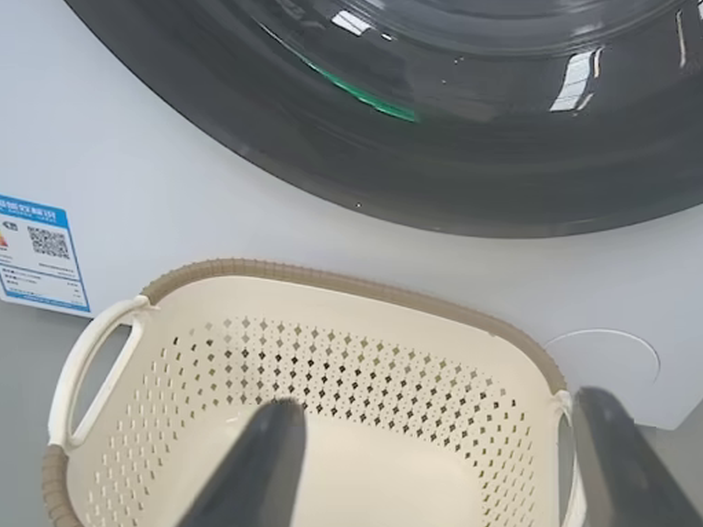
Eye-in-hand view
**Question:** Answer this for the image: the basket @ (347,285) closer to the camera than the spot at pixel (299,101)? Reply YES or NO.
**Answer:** NO

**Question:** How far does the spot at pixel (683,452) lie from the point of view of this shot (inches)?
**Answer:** ~21.5 inches

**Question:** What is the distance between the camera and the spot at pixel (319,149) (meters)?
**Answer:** ~0.372 meters

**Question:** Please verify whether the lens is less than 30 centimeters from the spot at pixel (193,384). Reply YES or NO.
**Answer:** NO

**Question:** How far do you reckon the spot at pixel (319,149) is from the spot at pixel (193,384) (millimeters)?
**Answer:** ~220 millimeters

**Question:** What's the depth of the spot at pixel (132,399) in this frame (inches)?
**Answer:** ~17.0 inches

